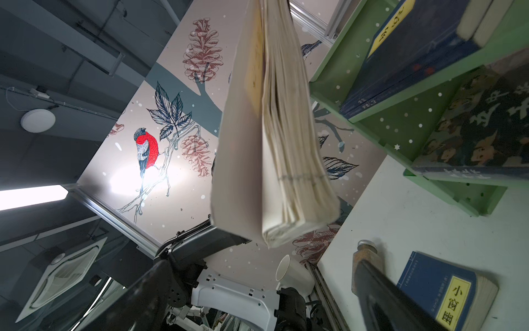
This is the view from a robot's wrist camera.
To point right at the book at pixel 454,293, I need to shift 28.3 centimeters to the right and 19.6 centimeters down.
The camera is separated from the jar by 42.7 centimeters.
The side-to-side move that centers the gripper on the jar is 24.0 centimeters to the right.
